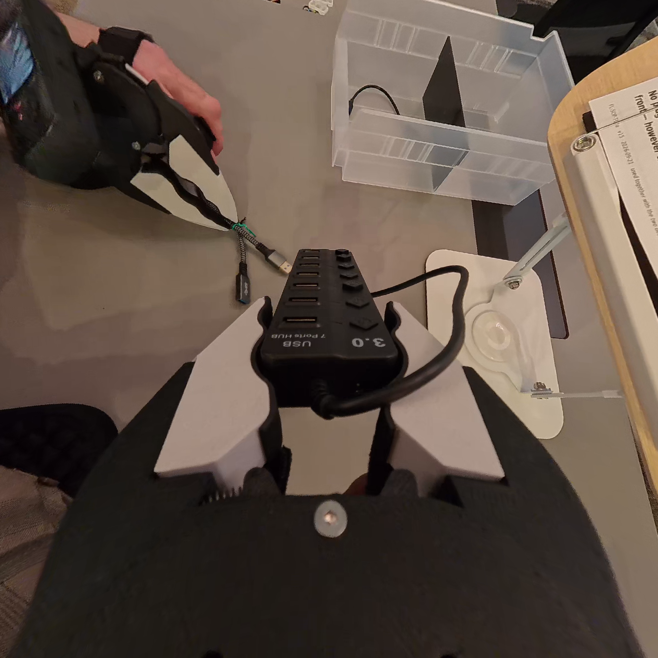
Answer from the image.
Need the closer of the grey tabletop at (302, 117) and the point at (184, 467) to the camera. the point at (184, 467)
Need the closer of the point at (471, 429) and the point at (228, 56) to the camera. the point at (471, 429)
Need the closer of the point at (244, 45) and the point at (525, 417) to the camera. the point at (525, 417)
Estimate depth: the point at (265, 145). 36.6 cm
Could you estimate how far the point at (633, 571) is from the camera? 29.2 cm
Quick check: how far is the point at (228, 56) from the grey tabletop at (302, 117)? 14.6 cm
How far is the point at (244, 45) from the point at (265, 145)? 18.8 cm
Work out how far the point at (471, 429) is from the point at (633, 571). 43.0 cm
